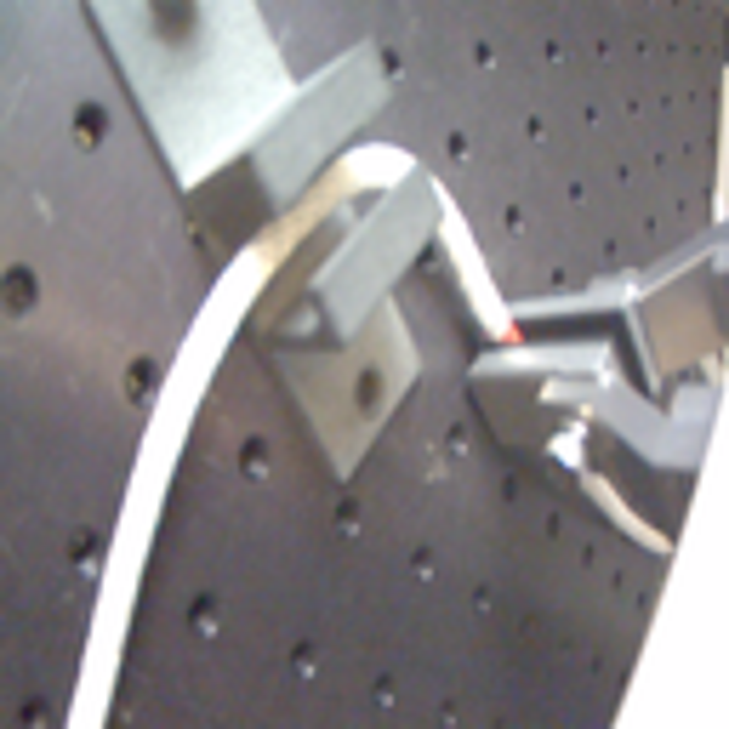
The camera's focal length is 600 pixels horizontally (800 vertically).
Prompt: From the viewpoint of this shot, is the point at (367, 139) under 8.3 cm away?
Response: no

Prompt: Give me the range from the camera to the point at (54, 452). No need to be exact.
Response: 9 cm

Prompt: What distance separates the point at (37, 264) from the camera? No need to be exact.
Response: 8 cm

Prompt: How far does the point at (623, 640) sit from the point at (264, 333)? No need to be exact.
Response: 17 cm

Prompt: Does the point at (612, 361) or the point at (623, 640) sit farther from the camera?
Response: the point at (623, 640)

